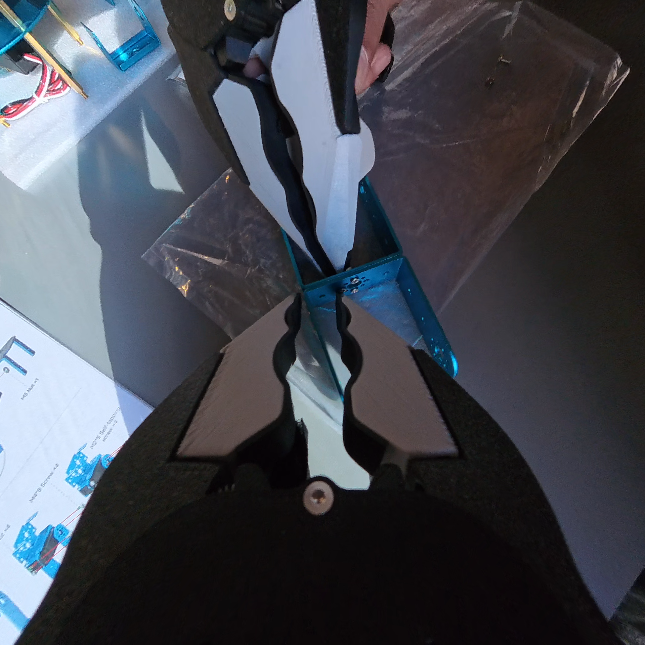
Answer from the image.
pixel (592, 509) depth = 123 mm
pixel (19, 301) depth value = 186 mm
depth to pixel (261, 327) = 106 mm
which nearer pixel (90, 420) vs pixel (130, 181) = Pixel (90, 420)
